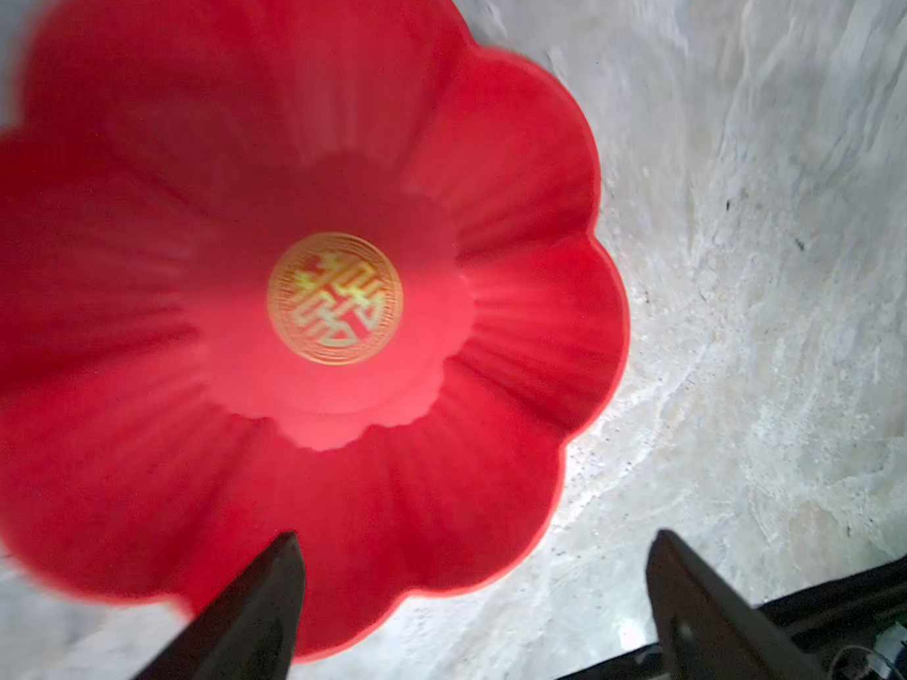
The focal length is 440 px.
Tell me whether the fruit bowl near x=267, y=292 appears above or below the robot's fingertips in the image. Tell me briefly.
In the image, the fruit bowl near x=267, y=292 is above the robot's fingertips.
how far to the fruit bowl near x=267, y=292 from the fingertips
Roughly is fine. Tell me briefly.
The gap is 16 centimeters.
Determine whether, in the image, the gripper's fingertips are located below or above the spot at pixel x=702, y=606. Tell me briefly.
In the image, the gripper's fingertips are above the spot at pixel x=702, y=606.
